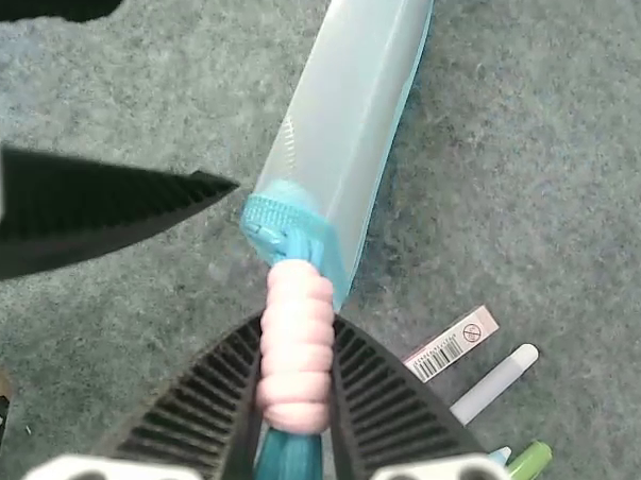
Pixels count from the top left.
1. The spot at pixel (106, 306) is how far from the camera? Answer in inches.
10.5 inches
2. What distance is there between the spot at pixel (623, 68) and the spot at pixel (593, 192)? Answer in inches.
3.6 inches
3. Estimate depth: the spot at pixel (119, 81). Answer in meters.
0.286 meters
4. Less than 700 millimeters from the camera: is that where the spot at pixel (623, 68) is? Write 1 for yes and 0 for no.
1
